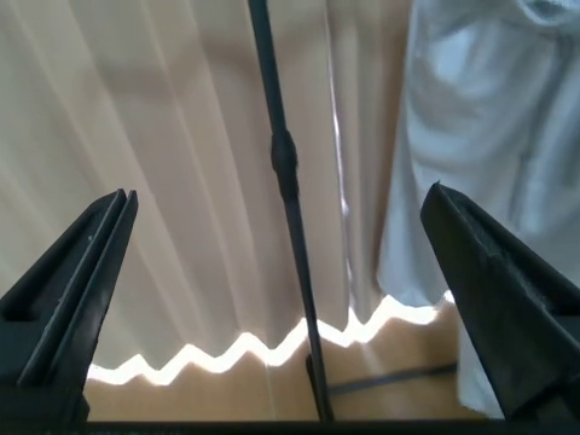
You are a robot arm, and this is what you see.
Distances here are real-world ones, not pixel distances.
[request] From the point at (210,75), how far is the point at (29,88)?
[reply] Approximately 0.280 m
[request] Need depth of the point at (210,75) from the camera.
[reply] Approximately 0.616 m
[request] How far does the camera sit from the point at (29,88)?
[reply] Approximately 0.566 m
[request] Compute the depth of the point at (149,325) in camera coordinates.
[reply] Approximately 0.961 m
